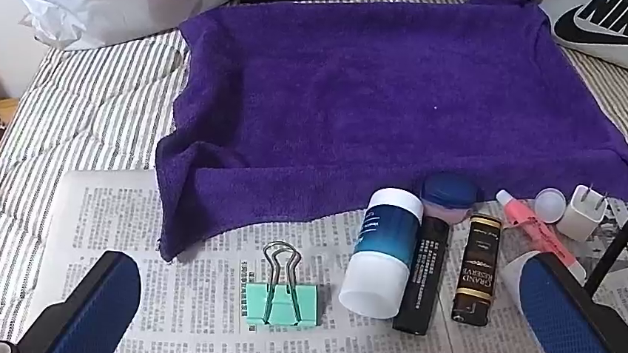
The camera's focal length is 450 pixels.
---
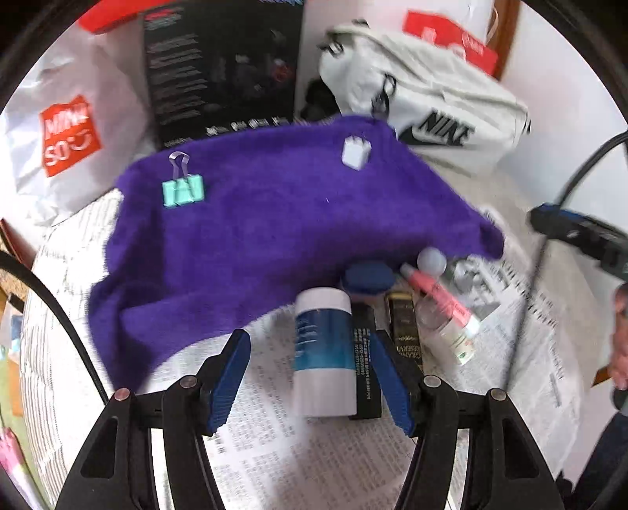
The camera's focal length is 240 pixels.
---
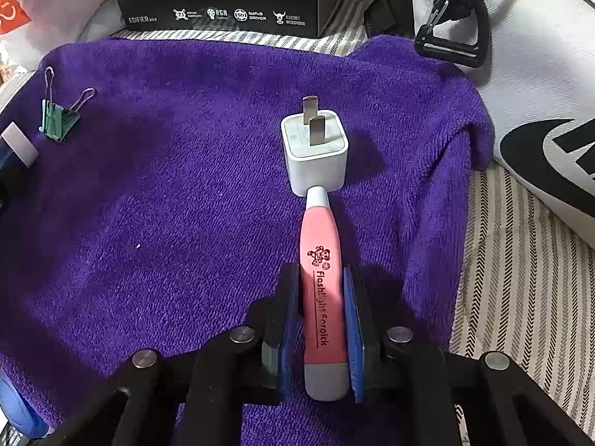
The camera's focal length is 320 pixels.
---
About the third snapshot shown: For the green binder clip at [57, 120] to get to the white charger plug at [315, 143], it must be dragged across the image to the right.
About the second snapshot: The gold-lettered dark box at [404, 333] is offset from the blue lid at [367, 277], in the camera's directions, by 3 cm right, 4 cm down and 1 cm forward.
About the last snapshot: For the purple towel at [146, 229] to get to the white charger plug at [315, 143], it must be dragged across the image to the right.
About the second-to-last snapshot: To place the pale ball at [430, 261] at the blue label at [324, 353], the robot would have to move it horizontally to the left in the image.
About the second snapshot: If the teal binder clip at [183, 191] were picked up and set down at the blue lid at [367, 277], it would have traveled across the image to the right.
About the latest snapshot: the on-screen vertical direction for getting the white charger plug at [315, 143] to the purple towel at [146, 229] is down
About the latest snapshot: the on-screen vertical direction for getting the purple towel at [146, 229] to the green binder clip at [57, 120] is up
